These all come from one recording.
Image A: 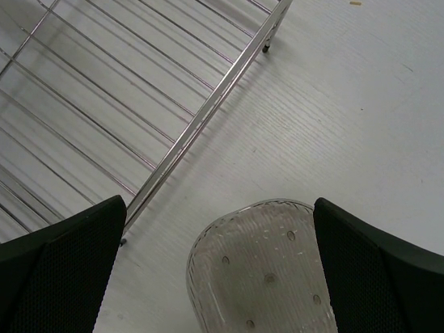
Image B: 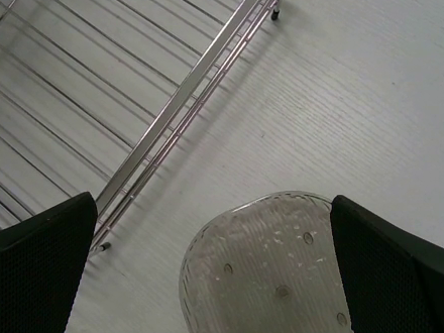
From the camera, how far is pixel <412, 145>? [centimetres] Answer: 29.6 cm
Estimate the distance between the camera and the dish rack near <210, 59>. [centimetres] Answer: 22.4 cm
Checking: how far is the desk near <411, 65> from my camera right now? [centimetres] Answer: 30.4 cm
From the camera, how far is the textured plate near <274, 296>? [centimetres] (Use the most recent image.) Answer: 29.9 cm
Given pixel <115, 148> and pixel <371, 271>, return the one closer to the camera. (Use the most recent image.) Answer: pixel <371, 271>
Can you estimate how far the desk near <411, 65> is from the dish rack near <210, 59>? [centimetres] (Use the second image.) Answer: 17.5 cm
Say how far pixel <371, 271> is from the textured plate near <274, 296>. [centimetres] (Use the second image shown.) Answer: 20.4 cm
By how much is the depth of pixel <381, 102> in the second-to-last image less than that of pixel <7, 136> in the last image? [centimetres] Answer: 5.9 cm
